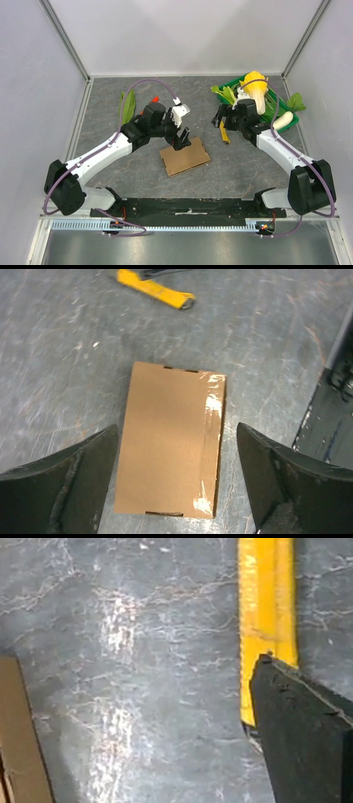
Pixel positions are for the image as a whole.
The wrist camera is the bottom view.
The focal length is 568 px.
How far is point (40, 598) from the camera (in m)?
0.290
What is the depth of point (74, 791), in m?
0.286
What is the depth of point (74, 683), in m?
0.284
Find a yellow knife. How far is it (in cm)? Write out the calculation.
Location: (270, 573)
Edge pixels: (238, 573), (296, 572)
Size in pixels = √((296 − 238)² + (573 − 572)²) = 58 px
Physical size ≈ 2.3 cm
Distance from the camera = focal length × physical size / size in pixels = 568 × 2.3 / 58 = 22.5 cm
